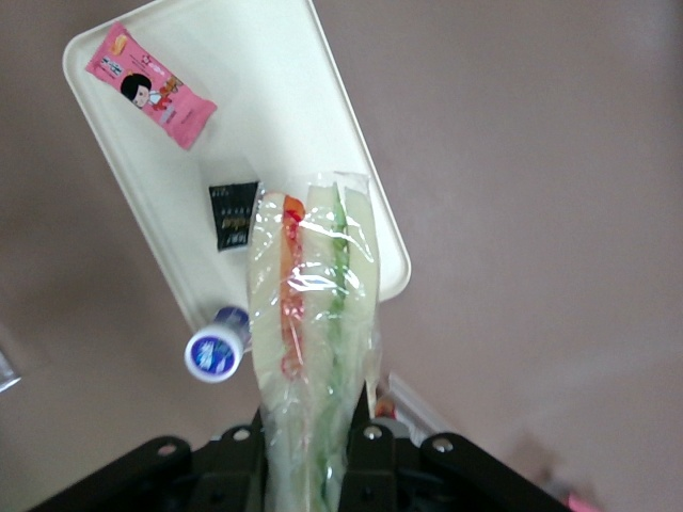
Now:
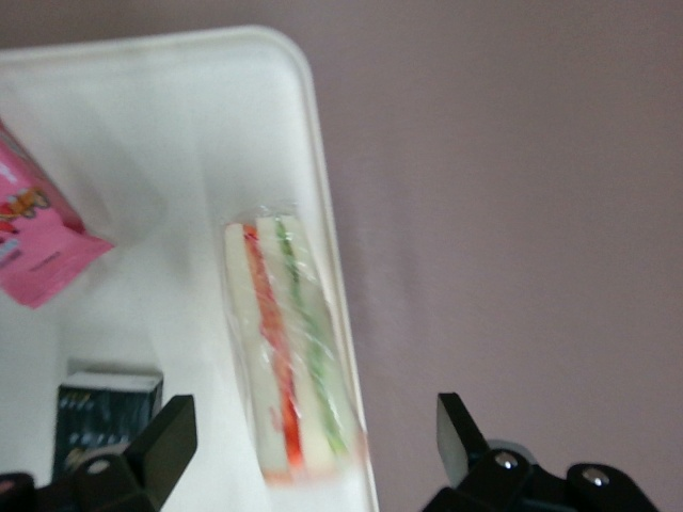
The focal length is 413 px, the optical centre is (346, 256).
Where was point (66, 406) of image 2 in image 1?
[215, 196]
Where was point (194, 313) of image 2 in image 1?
[268, 139]
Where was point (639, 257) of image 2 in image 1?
[549, 43]
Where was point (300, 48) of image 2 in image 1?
out of view
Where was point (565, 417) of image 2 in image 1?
[516, 166]
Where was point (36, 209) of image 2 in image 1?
[177, 87]
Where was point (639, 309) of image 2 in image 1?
[556, 81]
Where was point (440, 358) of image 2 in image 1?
[422, 140]
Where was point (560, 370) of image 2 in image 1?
[506, 134]
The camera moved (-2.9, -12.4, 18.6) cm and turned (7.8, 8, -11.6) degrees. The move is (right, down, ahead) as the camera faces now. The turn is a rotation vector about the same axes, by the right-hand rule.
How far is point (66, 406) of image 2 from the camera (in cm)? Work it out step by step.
In image 1: (215, 196)
Lens distortion: small
With the camera's turn undone = (215, 196) rotated by (-7.8, -8, 11.6) degrees = (161, 219)
Disparity in y = 219 - 406 = -187 px
Pixels from centre = 219 - 256 = -37 px
Depth = (focal length * move down - pixels from centre * move ahead) / disparity = (413 * (-12.4) - (-37) * 18.6) / (-187) = (-5121.2 - (-688.2)) / (-187) = -4433 / (-187) = 23.7 cm
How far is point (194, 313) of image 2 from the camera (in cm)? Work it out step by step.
In image 1: (268, 139)
Lens distortion: small
With the camera's turn undone = (268, 139) rotated by (-7.8, -8, 11.6) degrees = (230, 176)
Disparity in y = 176 - 313 = -137 px
Pixels from centre = 176 - 256 = -80 px
Depth = (focal length * move down - pixels from centre * move ahead) / disparity = (413 * (-12.4) - (-80) * 18.6) / (-137) = (-5121.2 - (-1488)) / (-137) = -3633.2 / (-137) = 26.5 cm
